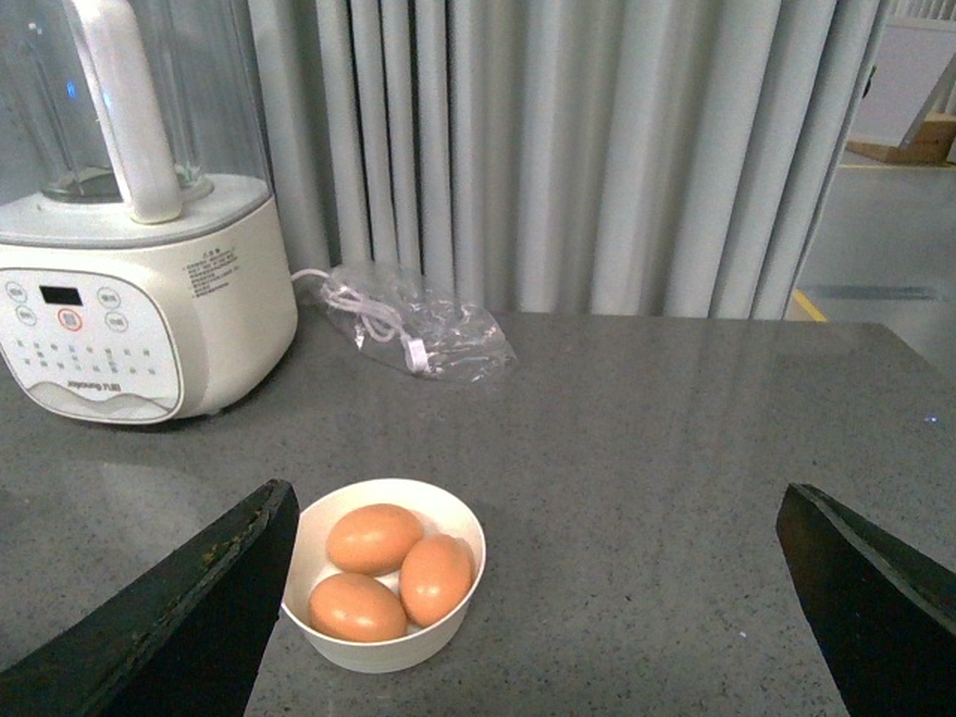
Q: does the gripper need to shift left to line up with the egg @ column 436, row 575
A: Yes
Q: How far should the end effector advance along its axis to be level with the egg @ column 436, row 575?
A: 5.9 in
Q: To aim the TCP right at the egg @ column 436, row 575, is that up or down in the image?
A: Down
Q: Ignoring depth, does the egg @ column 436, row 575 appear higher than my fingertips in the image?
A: No
